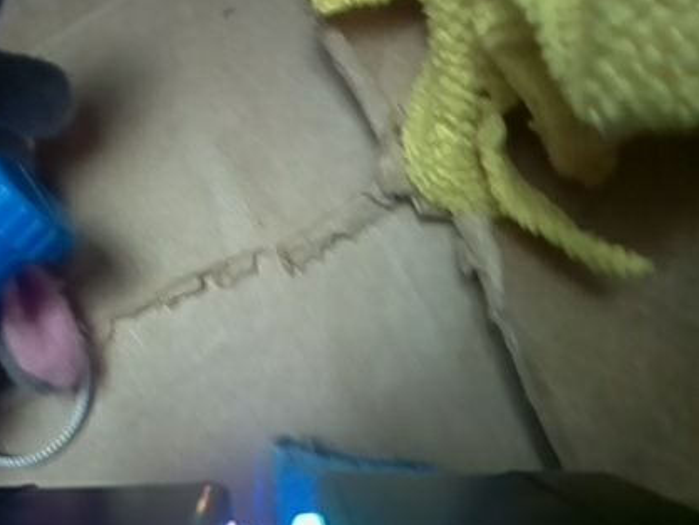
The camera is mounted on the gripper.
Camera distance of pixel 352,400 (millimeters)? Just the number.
100

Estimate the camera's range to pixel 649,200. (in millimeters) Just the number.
113

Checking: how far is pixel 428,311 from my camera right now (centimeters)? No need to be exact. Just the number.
10

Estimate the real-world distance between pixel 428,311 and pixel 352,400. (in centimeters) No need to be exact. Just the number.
2

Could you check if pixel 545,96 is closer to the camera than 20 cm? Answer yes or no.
Yes.

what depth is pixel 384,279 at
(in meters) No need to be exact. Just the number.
0.10

